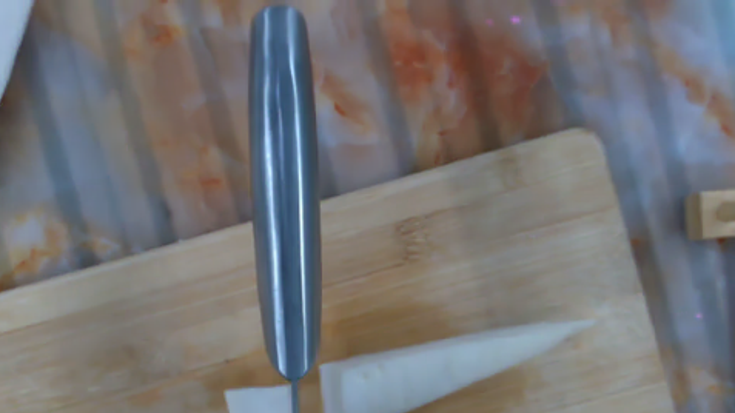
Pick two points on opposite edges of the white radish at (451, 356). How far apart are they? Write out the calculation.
True size: about 11.0 cm
Edges: (326, 402), (549, 322)
Size in pixels = sqrt((549 - 326)^2 + (402 - 322)^2) = 237 px
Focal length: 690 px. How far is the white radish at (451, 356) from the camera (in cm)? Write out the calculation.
Distance from the camera = focal length * true size / size in pixels = 690 * 11.0 / 237 = 32.0 cm
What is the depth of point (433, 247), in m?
0.32
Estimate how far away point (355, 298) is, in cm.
31.9
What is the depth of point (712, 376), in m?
0.34
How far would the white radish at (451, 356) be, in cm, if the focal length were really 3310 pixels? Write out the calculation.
Distance from the camera = focal length * true size / size in pixels = 3310 * 11.0 / 237 = 153.6 cm
